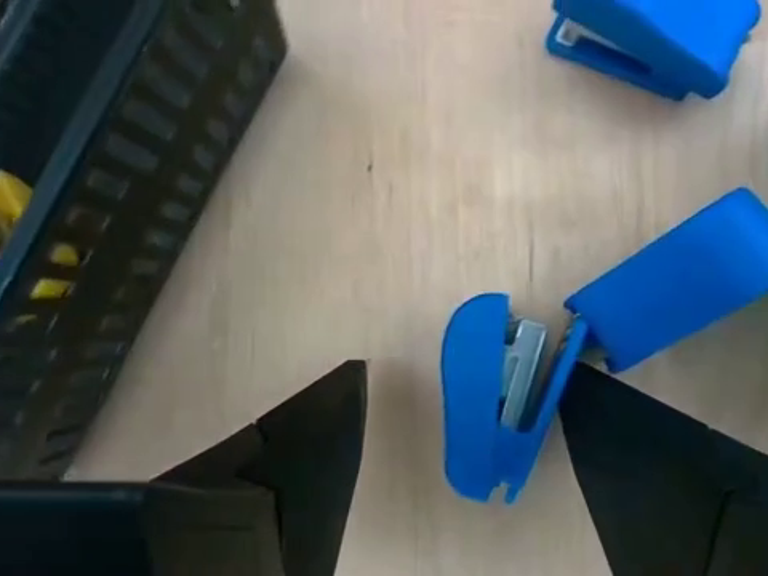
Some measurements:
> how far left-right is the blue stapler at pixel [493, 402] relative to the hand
0.5 centimetres to the right.
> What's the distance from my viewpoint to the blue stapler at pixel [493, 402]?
10.0 centimetres.
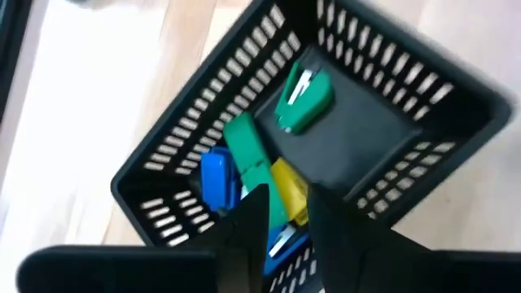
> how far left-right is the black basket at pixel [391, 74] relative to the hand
5.1 centimetres to the right.
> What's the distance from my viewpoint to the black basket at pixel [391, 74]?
12.5 centimetres.
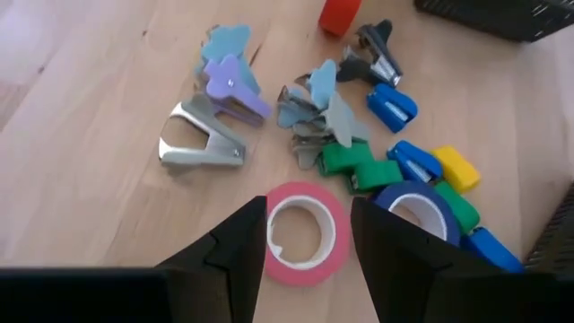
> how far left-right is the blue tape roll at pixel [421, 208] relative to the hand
8.3 centimetres to the right.
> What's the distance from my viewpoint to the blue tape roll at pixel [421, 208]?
20.1 centimetres.
